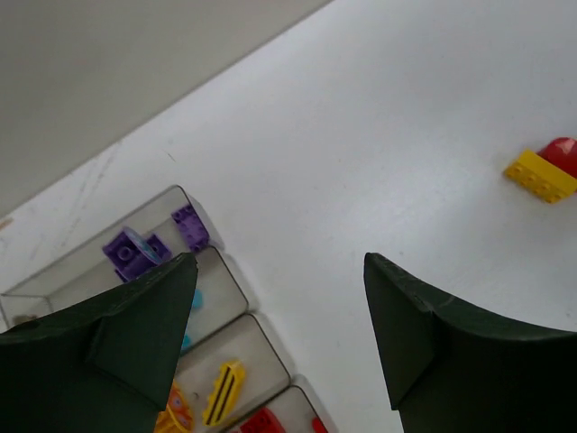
(1) Which way should the purple lego seen at (193, 230) slide to reach the nearer side edge of the photo, right or left?
Solution: Left
(2) Which side of the yellow brick seen at (532, 171) do I put my fingers on to slide it farther from the gripper, right or left, in the camera view?
Solution: Left
(3) Which direction, right or left, is a sideways-moving arm going if it passes over the yellow brick seen at (532, 171) before the purple lego seen at (193, 230)?
Solution: Left
